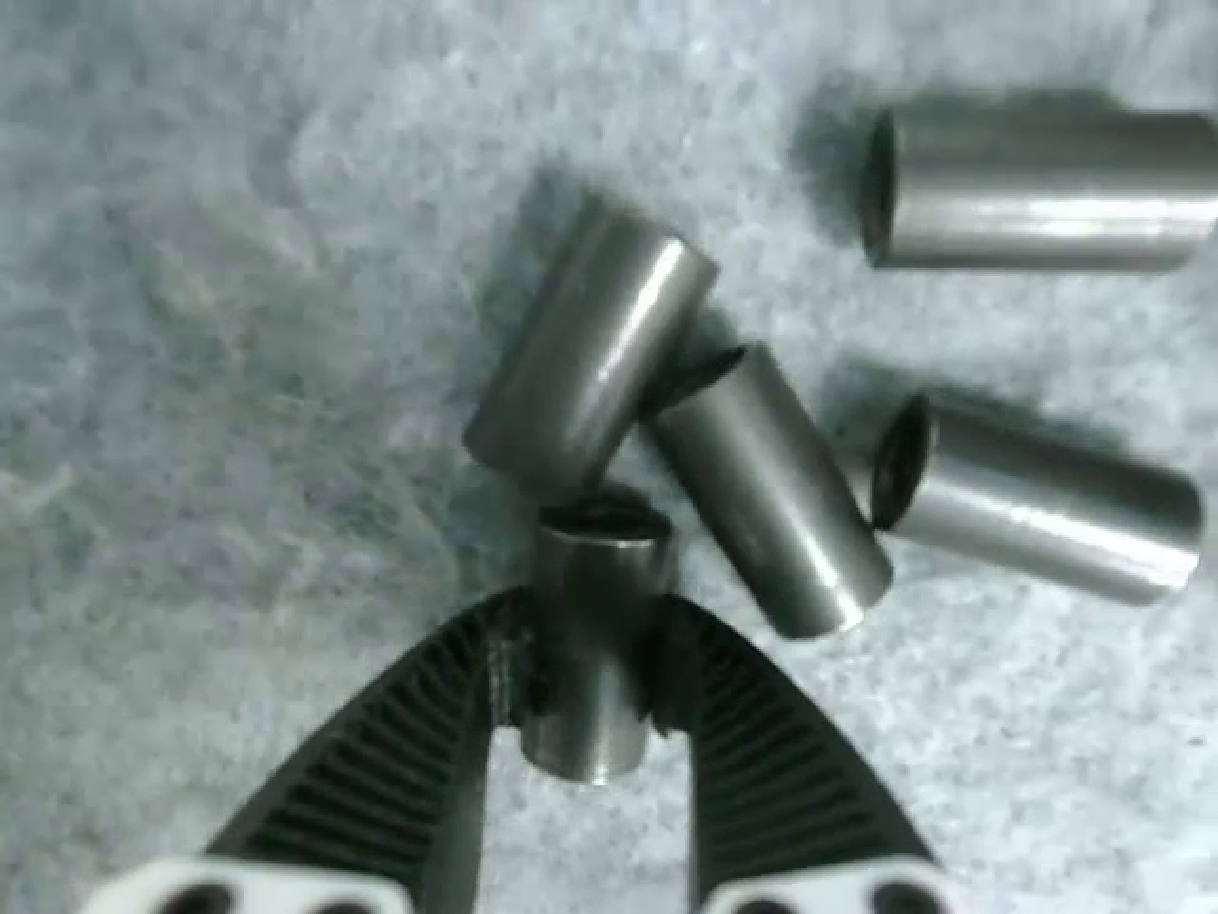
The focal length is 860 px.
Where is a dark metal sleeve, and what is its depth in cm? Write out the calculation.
Pixel: (979, 486)
Opposite edges: (1020, 569), (1058, 441)
Size in the image = √((1058 - 1020)² + (569 - 441)²) = 134 px
Real size ≈ 1.6 cm
Distance from the camera = focal length × real size / size in the image = 860 × 1.6 / 134 = 10.3 cm
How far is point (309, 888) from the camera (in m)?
0.069
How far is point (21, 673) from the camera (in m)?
0.129
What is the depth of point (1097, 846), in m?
0.126
